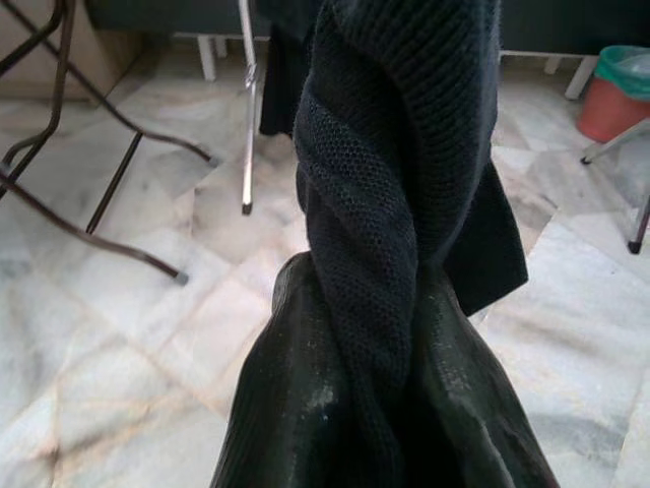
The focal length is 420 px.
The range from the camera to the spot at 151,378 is 76.8 cm.
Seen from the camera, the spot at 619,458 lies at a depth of 74.8 cm.
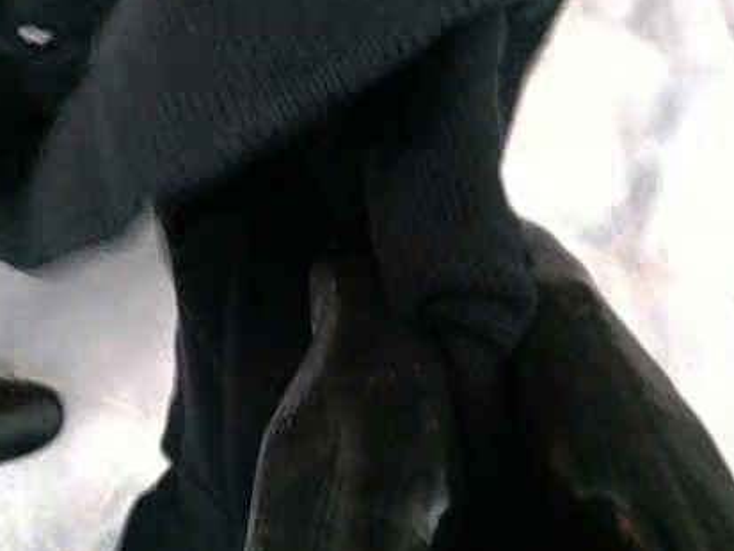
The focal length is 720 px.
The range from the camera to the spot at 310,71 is 6.6 cm.
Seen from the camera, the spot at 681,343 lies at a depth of 89.9 cm.
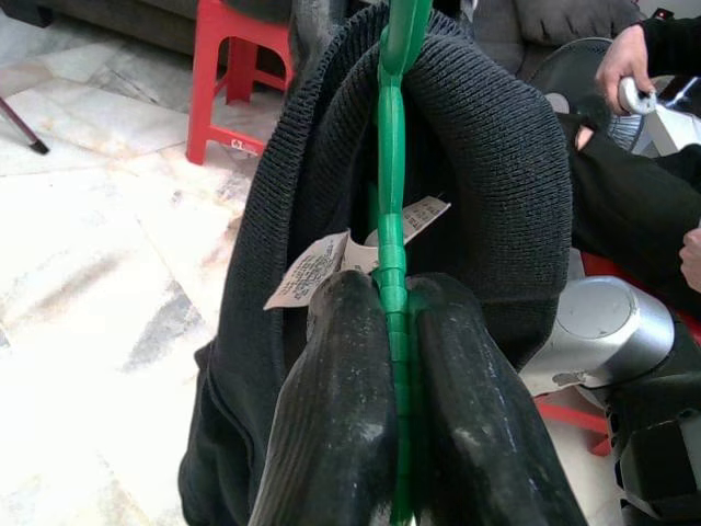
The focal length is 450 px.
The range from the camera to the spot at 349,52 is 10.0 cm.
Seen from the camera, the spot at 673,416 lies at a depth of 26.4 cm.
